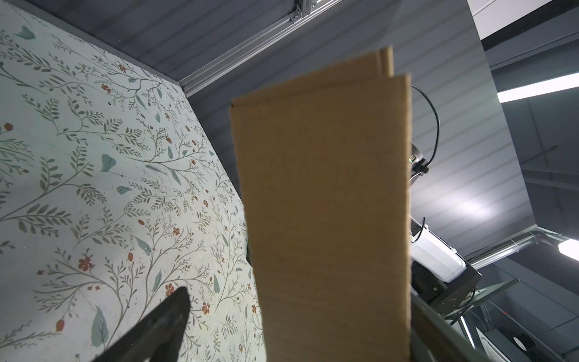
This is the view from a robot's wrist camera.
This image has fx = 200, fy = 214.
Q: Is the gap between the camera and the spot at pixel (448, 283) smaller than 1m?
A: yes
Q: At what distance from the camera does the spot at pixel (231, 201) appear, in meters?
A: approx. 0.604m
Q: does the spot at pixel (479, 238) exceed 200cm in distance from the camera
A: no
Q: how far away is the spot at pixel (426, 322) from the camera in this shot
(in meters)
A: approx. 0.072m
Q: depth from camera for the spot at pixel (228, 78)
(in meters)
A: approx. 0.698m
